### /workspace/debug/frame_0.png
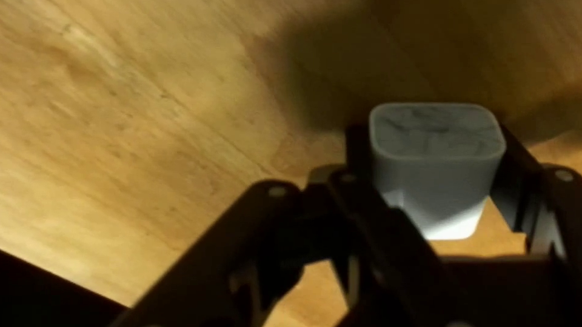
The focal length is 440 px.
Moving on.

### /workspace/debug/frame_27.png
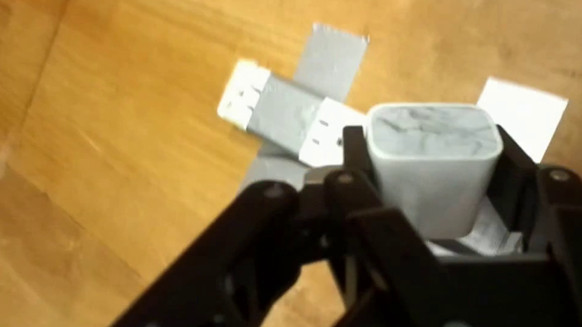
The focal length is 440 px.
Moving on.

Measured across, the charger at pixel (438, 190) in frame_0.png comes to 3.7 cm.
